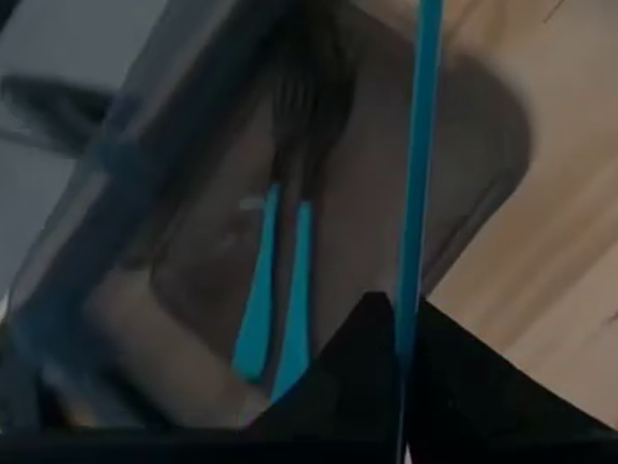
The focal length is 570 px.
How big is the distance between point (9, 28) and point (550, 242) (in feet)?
4.86

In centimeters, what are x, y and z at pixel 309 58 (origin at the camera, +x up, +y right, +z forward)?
(8.2, 0.0, 26.9)

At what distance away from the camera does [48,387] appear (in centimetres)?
31.6

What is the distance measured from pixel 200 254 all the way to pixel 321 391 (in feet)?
0.78

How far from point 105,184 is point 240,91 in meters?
0.08

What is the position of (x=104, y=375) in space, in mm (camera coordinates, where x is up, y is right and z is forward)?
(-77, -109, 311)

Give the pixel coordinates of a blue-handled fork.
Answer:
(419, 116)

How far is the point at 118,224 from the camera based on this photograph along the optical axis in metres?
0.29

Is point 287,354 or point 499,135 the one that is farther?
point 287,354

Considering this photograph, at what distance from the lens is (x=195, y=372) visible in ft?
1.00

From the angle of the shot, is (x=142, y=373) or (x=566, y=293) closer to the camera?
(x=566, y=293)

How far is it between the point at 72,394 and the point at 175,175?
115 millimetres

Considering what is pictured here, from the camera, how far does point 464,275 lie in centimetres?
25.6

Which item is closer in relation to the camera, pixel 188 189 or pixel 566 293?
pixel 566 293

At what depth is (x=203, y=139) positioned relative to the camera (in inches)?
11.28

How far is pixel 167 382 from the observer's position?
312mm

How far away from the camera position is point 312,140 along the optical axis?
0.27m

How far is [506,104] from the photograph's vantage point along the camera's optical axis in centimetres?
24.4
